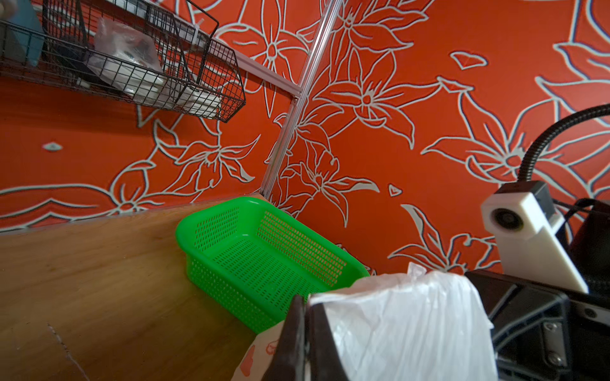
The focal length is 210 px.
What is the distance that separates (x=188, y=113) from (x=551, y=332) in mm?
489

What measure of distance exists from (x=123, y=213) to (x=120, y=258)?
148 mm

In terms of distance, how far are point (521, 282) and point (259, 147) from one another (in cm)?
70.4

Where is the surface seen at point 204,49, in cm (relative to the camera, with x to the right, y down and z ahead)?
(-21.5, -25.9, 43.7)

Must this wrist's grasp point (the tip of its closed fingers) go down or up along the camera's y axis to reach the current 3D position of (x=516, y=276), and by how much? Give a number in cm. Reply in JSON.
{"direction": "down", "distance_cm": 3.2}

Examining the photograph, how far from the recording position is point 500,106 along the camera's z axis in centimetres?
51.8

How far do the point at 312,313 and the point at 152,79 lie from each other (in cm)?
34.3

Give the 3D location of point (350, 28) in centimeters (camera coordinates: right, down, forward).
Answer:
(13.5, -46.7, 68.2)

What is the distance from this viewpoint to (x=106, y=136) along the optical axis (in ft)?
1.32

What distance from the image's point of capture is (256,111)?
2.189 ft

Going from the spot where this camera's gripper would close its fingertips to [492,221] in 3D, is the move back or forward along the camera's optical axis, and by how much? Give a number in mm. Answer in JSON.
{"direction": "forward", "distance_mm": 101}

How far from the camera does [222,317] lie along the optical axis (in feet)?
1.21

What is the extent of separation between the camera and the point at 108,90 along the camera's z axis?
28.2cm

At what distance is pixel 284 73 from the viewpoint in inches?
26.77

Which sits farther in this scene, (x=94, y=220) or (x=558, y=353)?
(x=94, y=220)

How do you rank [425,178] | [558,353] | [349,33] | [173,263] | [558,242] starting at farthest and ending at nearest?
[349,33] → [425,178] → [173,263] → [558,242] → [558,353]

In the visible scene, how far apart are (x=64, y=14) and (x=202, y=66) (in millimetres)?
191

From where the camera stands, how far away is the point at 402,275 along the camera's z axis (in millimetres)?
112

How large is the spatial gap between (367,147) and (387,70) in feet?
0.72

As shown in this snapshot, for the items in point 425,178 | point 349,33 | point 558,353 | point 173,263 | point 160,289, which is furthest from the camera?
point 349,33

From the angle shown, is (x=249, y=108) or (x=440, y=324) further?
(x=249, y=108)

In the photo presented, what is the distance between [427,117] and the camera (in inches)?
23.51

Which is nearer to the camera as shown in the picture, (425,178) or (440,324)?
(440,324)

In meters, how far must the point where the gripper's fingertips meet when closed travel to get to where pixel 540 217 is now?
0.20

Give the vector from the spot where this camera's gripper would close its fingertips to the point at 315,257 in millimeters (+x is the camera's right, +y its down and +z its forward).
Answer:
(16, 124, 443)

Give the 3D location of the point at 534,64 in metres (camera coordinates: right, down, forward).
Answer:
(0.513, -0.254, 0.481)

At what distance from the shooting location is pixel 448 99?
569 millimetres
